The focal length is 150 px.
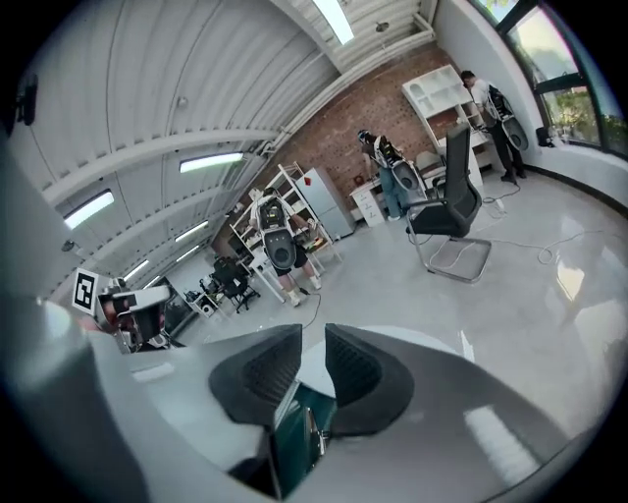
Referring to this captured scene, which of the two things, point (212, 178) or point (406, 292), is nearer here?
point (406, 292)

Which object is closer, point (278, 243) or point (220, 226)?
point (278, 243)

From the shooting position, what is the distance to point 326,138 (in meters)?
2.59

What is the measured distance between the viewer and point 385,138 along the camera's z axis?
1.55 meters

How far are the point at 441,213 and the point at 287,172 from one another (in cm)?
299.7

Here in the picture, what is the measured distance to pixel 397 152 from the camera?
164.4 cm

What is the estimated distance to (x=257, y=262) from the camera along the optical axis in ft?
7.44

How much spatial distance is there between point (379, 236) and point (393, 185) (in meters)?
0.81

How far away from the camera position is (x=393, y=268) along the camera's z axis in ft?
4.74

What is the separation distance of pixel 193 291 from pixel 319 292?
500.9cm

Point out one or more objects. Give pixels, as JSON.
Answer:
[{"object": "container", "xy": [291, 445]}]

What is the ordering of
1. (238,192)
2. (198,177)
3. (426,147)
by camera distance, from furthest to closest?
(238,192) → (198,177) → (426,147)

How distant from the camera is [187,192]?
2.60 meters

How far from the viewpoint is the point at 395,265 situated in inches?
57.38

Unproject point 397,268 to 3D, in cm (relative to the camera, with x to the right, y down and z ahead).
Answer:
(87.2, 17.7, 140.5)

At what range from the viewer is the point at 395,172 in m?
1.69

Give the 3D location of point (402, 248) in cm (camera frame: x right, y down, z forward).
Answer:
(106.9, -4.2, 161.7)

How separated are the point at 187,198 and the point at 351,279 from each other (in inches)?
153.81
